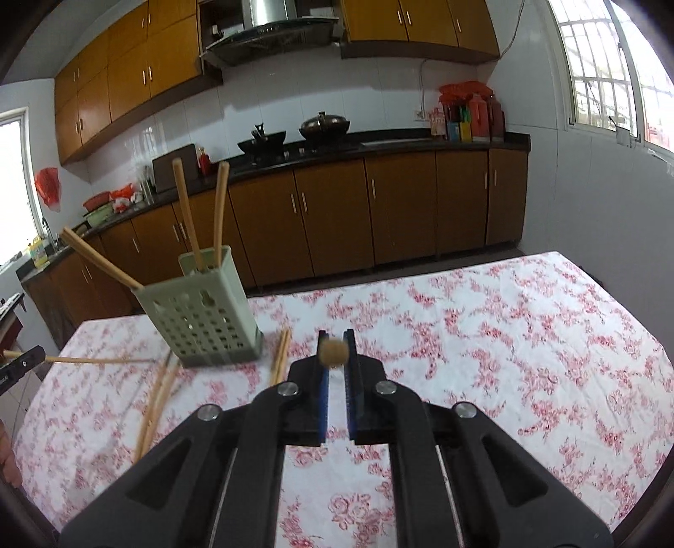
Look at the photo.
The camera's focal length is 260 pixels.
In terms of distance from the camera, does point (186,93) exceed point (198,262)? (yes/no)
Yes.
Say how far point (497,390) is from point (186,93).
217 cm.
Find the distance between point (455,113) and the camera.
149 cm.
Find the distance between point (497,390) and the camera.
22 cm.
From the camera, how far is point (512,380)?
23 cm.
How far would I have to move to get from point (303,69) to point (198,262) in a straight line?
187 cm.
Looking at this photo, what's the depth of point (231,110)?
150 cm.
